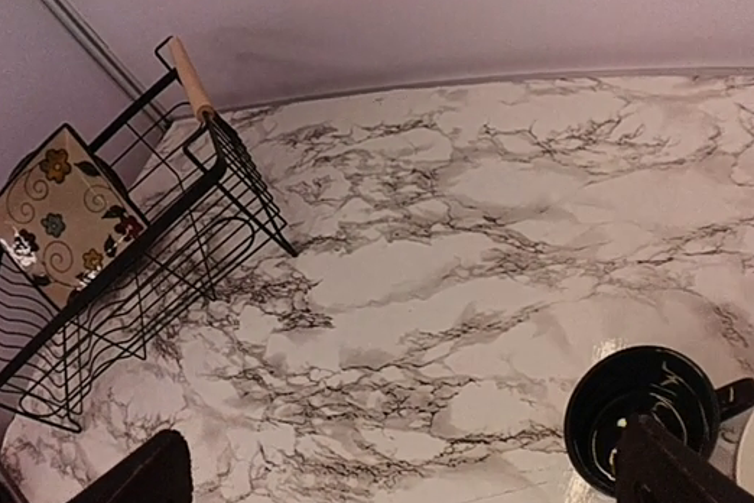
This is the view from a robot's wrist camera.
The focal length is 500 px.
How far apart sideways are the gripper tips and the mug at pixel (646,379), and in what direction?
15.8 centimetres right
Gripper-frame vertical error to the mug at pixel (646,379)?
12.9 centimetres down
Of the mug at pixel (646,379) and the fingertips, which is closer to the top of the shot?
The mug at pixel (646,379)
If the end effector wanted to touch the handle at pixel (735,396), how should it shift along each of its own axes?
19.4 centimetres right; 10.7 centimetres down; 9.3 centimetres forward
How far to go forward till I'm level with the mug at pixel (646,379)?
13.8 centimetres
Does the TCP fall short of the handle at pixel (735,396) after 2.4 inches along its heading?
Yes
